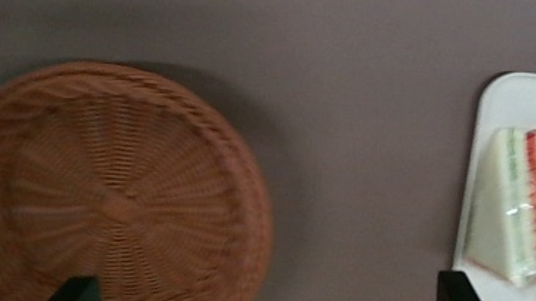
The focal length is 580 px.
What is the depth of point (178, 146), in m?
0.532
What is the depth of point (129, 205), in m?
0.547
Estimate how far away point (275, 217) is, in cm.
56.8
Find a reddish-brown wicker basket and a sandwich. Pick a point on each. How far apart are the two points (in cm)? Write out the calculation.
Reddish-brown wicker basket: at (104, 209), depth ≈ 54.9 cm
Sandwich: at (517, 209), depth ≈ 53.2 cm
Difference across the image ≈ 38.9 cm
Depth difference = 54.9 − 53.2 = 1.7 cm
Distance = √(difference across the image² + depth difference²) = √(38.9² + 1.7²) = 38.9 cm
